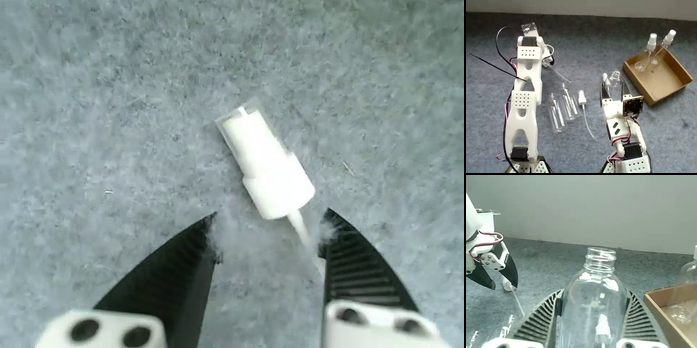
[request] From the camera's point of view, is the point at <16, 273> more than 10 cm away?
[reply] Yes.
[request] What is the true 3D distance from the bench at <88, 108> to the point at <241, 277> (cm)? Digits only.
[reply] 9.2
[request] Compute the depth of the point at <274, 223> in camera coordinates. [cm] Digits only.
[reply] 13.6
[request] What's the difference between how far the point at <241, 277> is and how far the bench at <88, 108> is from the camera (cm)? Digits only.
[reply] 2.1
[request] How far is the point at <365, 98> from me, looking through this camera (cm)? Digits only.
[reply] 12.4
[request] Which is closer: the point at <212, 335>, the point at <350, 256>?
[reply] point at <350, 256>
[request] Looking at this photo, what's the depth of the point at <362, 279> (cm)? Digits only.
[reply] 8.8
